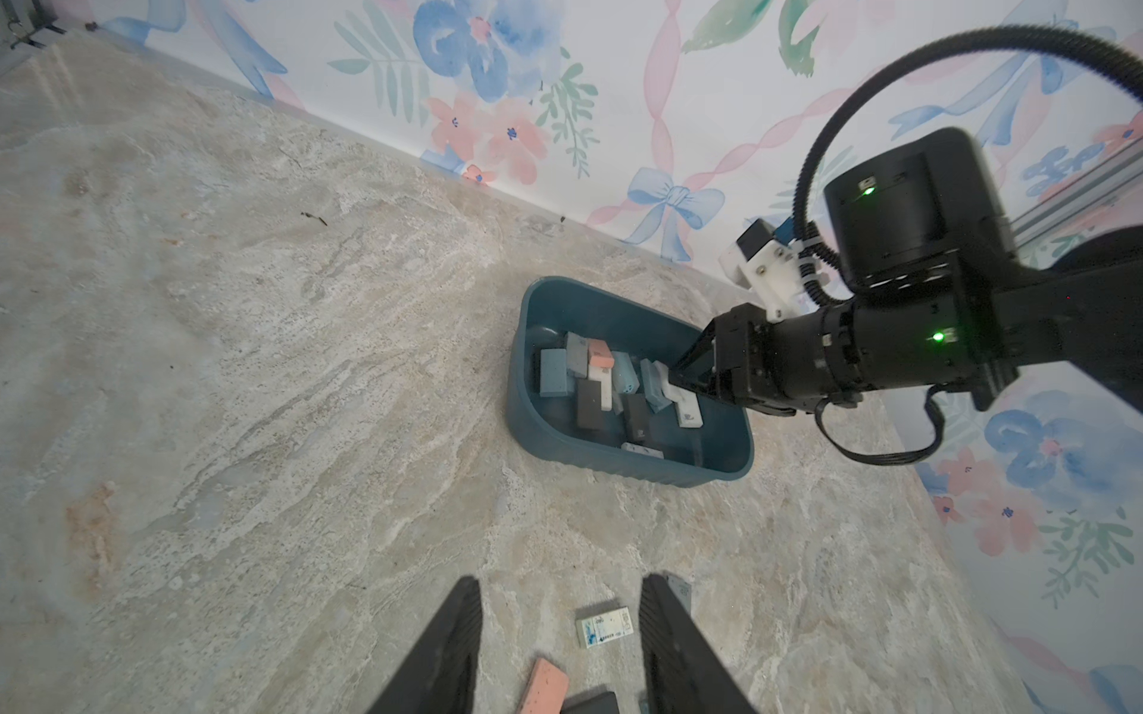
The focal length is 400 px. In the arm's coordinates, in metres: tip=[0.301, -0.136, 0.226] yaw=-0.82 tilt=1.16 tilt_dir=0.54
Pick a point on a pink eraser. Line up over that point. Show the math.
Pink eraser: at (543, 686)
Going straight down, the gripper lands at: (415, 646)
Gap right in the image ≈ 0.085 m
Gap up in the image ≈ -0.019 m
Image right, in the arm's axes = (cos(yaw), sin(yaw)) = (cos(-0.82), sin(-0.82)) = (0.682, -0.731)
Image up, in the arm's axes = (-sin(yaw), cos(yaw)) = (0.731, 0.682)
Move = gap right × image right + gap up × image up = 0.085 × (0.682, -0.731) + (-0.019) × (0.731, 0.682) = (0.044, -0.075) m
New position = tip + move = (0.301, -0.136) + (0.044, -0.075) = (0.345, -0.211) m
Distance to move = √(0.044² + (-0.075)²) = 0.087 m
Lined up to begin with (within 0.02 m)? 0.087 ≥ 0.02, so no
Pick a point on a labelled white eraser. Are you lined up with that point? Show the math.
Labelled white eraser: at (605, 628)
Going straight down, the gripper lands at: (415, 646)
Gap right in the image ≈ 0.132 m
Gap up in the image ≈ 0.014 m
Image right, in the arm's axes = (cos(yaw), sin(yaw)) = (cos(-0.82), sin(-0.82)) = (0.682, -0.731)
Image up, in the arm's axes = (-sin(yaw), cos(yaw)) = (0.731, 0.682)
Move = gap right × image right + gap up × image up = 0.132 × (0.682, -0.731) + 0.014 × (0.731, 0.682) = (0.100, -0.087) m
New position = tip + move = (0.301, -0.136) + (0.100, -0.087) = (0.401, -0.223) m
Distance to move = √(0.100² + (-0.087)²) = 0.133 m
Lined up (within 0.02 m)? 0.133 ≥ 0.02, so no
